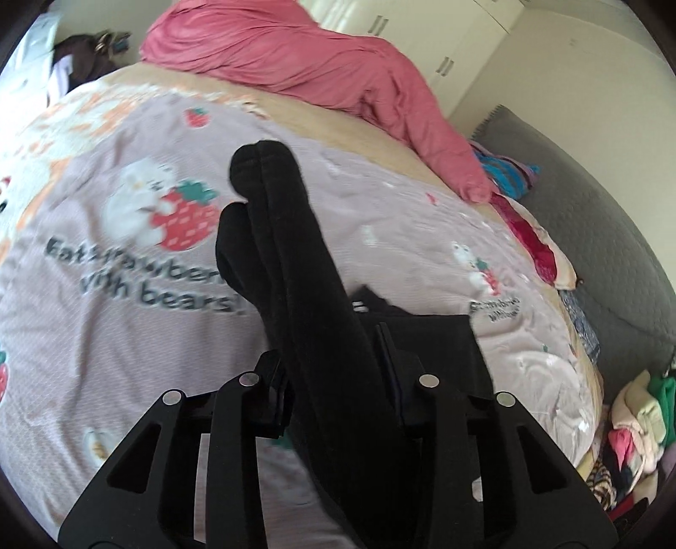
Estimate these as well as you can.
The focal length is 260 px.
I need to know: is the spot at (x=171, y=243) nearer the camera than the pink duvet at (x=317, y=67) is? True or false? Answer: true
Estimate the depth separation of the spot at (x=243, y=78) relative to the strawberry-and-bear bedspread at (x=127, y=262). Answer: It's 51.2 cm deeper.
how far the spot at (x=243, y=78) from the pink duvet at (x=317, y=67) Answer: My estimate is 27.1 cm.
